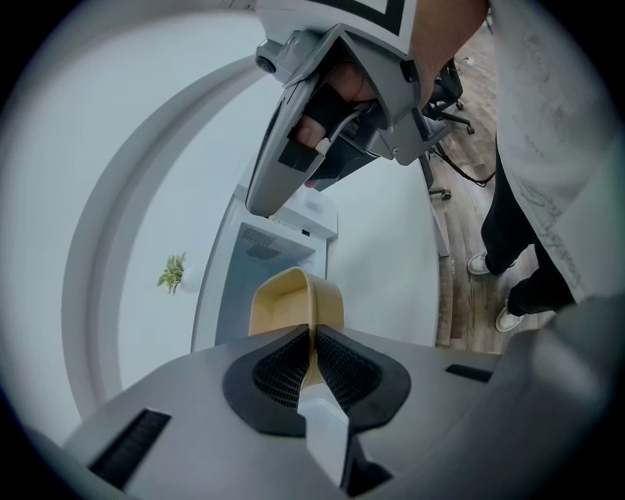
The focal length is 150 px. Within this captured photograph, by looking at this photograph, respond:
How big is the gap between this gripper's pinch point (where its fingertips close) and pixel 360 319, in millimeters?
179

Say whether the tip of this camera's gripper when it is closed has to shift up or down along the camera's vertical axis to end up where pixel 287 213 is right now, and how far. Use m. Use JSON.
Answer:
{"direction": "up", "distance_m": 0.130}

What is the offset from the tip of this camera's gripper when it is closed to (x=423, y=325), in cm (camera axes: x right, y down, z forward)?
(15.1, 5.3, 5.9)

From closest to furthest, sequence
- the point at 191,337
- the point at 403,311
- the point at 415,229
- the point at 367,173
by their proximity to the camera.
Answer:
the point at 191,337
the point at 403,311
the point at 415,229
the point at 367,173

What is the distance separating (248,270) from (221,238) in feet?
0.910

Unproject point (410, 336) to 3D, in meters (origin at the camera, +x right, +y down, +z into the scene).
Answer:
(0.146, 0.126, 0.177)

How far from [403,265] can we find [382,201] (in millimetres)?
149

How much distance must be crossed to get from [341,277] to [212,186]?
0.640 metres

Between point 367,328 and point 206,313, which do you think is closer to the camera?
point 206,313

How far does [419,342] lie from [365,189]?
1.099 ft

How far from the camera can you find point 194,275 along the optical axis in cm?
25.9

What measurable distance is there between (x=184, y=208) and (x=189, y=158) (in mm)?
243

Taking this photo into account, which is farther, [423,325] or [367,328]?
[367,328]

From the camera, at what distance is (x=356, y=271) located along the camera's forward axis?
0.293 m

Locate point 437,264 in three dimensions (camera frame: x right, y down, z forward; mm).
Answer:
(186, 19, 181)

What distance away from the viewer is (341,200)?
1.309 ft

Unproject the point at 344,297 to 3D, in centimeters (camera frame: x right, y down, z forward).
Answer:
(6.7, 9.6, 29.8)

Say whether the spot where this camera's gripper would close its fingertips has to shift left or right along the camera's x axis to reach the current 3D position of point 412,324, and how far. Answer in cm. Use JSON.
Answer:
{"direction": "right", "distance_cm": 14.1}

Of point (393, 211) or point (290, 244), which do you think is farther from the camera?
point (290, 244)

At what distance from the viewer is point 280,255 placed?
381mm

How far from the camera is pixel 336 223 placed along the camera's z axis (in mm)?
364

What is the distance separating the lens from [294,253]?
1.180 feet

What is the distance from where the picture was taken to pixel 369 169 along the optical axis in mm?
350

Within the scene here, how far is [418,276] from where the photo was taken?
19.7 centimetres

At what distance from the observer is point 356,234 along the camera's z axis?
0.321m

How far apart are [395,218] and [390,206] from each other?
0.032m

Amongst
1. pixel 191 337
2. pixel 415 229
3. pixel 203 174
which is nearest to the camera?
pixel 191 337
